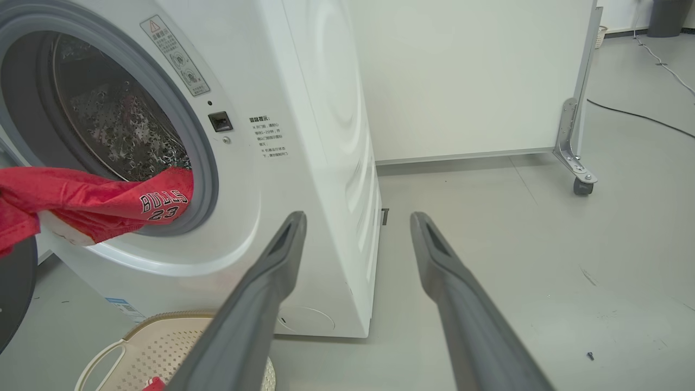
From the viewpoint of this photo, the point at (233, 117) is 0.289 m away.
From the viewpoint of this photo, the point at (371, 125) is 0.906 m away.
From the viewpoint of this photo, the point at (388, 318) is 0.581 m away.
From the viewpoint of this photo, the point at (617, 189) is 0.736 m away.
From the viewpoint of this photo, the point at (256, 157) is 0.294 m away.
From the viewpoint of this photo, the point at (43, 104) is 0.380 m away.
